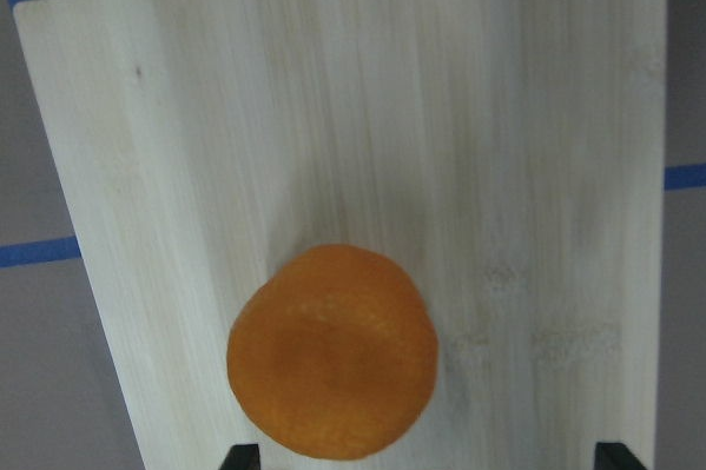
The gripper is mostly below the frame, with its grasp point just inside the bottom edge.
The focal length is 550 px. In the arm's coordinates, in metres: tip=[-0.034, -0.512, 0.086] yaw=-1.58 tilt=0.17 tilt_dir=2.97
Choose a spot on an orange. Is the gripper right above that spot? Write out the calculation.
Orange: pixel (334, 342)
Where the gripper would land: (420, 425)
Error right in the image ≈ -0.026 m
Error up in the image ≈ 0.030 m
Image right, in the arm's axes = (cos(yaw), sin(yaw)) = (cos(-1.58), sin(-1.58)) = (-0.009, -1.000)
Image up, in the arm's axes = (-sin(yaw), cos(yaw)) = (1.000, -0.009)
Move = error right · image right + error up · image up = -0.026 · (-0.009, -1.000) + 0.030 · (1.000, -0.009) = (0.030, 0.026) m
New position = tip + move = (-0.034, -0.512) + (0.030, 0.026) = (-0.004, -0.486) m
Distance to move = √(0.030² + 0.026²) = 0.040 m
Lined up (within 0.02 m)? 0.040 ≥ 0.02, so no
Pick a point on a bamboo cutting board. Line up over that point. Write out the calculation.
Bamboo cutting board: pixel (456, 126)
Where the gripper would land: (420, 425)
Error right in the image ≈ 0.017 m
Error up in the image ≈ 0.090 m
Image right, in the arm's axes = (cos(yaw), sin(yaw)) = (cos(-1.58), sin(-1.58)) = (-0.009, -1.000)
Image up, in the arm's axes = (-sin(yaw), cos(yaw)) = (1.000, -0.009)
Move = error right · image right + error up · image up = 0.017 · (-0.009, -1.000) + 0.090 · (1.000, -0.009) = (0.090, -0.018) m
New position = tip + move = (-0.034, -0.512) + (0.090, -0.018) = (0.056, -0.530) m
Distance to move = √(0.090² + (-0.018)²) = 0.092 m
Lined up already (within 0.02 m)? 0.092 ≥ 0.02, so no
